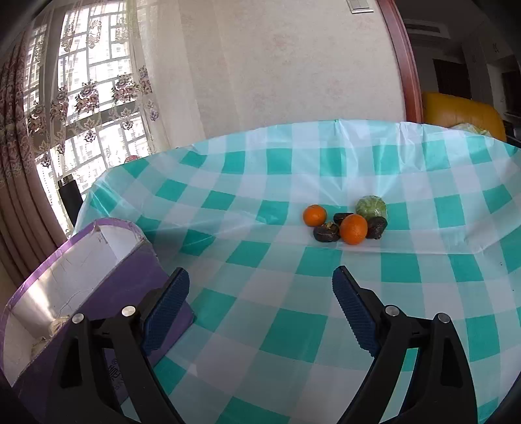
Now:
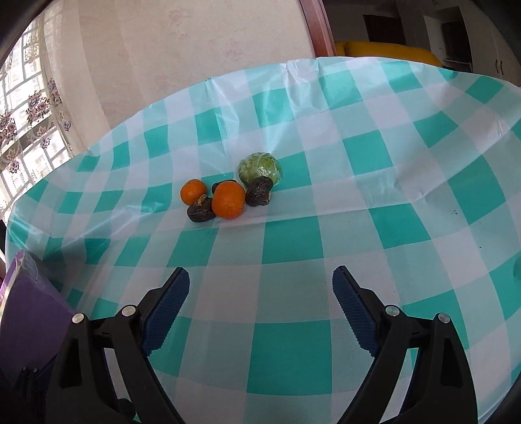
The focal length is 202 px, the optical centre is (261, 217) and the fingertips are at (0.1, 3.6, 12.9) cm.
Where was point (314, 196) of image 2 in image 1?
[412, 239]
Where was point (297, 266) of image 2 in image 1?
[405, 286]
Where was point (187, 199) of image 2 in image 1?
[311, 220]
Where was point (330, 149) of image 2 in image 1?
[424, 204]
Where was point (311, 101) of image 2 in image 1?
[414, 161]
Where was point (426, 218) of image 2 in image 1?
[482, 265]
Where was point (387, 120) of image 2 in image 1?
[465, 187]
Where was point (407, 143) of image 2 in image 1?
[477, 207]
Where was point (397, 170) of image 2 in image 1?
[467, 228]
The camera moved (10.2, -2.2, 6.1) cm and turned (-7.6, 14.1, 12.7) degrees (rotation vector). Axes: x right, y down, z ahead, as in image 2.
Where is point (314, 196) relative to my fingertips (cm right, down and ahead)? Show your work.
In image 1: (412, 239)
Lens distortion: too large to triangulate
Depth by eye ≈ 23.5 cm
Right of the camera = (x - centre x) * depth / focal length = (314 - 261) * 23.5 / 202 = 6.2 cm
Down from the camera = (y - centre y) * depth / focal length = (196 - 217) * 23.5 / 202 = -2.4 cm
From the fingertips = (right, down, depth) - fingertips = (6.2, -2.4, 23.5) - (0.1, 3.6, 12.9) = (6.1, -6.0, 10.6) cm
Between the fingers? no
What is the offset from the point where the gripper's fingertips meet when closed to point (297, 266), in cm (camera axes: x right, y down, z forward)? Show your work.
In image 1: (405, 286)
Lens distortion: too large to triangulate
Depth by eye ≈ 17.1 cm
Right of the camera ≈ 3.2 cm
Down from the camera ≈ 4.3 cm
From the fingertips = (right, down, depth) - fingertips = (3.2, 4.3, 17.1) - (0.1, 3.6, 12.9) = (3.1, 0.7, 4.2) cm
Between the fingers? no
